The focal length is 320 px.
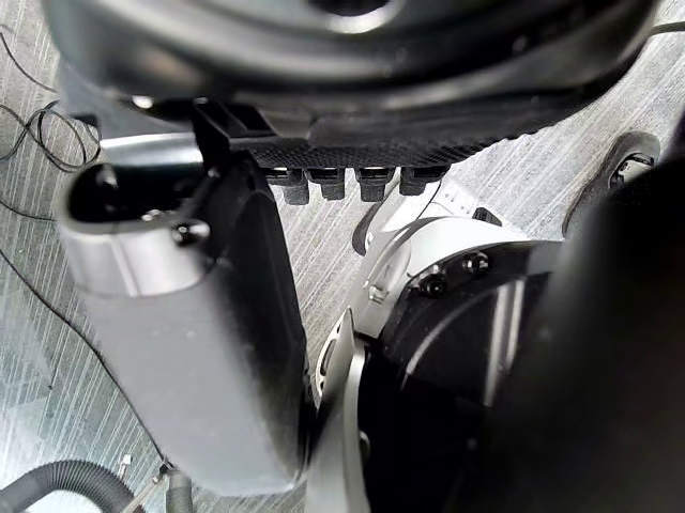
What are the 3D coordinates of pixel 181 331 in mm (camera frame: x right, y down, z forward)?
(-24, 10, 47)

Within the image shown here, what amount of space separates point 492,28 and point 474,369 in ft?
0.18

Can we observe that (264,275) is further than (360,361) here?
No

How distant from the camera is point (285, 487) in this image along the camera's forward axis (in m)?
0.07

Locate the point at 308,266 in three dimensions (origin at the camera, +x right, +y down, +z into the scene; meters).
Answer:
(-0.083, 0.010, 0.688)

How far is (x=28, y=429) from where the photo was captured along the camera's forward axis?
103.0 cm

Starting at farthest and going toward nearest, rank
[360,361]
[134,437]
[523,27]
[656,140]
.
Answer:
[134,437] > [656,140] > [360,361] > [523,27]

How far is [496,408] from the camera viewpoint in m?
0.06

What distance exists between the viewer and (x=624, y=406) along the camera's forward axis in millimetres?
42

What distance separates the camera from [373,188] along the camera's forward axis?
129mm

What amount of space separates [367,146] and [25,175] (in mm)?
1017

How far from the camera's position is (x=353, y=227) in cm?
64.3

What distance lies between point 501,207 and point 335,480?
60.2 cm

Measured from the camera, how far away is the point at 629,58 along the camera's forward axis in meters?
0.05

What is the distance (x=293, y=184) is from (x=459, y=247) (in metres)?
0.06

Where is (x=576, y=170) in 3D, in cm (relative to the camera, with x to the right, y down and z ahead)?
(38.2, -15.4, 54.2)

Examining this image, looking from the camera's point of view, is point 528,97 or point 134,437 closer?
point 528,97

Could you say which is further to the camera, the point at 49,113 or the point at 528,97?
the point at 49,113

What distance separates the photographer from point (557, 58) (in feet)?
0.14

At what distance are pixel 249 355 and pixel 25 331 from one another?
1.23 metres

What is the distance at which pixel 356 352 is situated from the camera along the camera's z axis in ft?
0.28

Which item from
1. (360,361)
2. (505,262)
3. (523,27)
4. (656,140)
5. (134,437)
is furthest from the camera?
(134,437)

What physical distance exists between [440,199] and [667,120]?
36.2cm
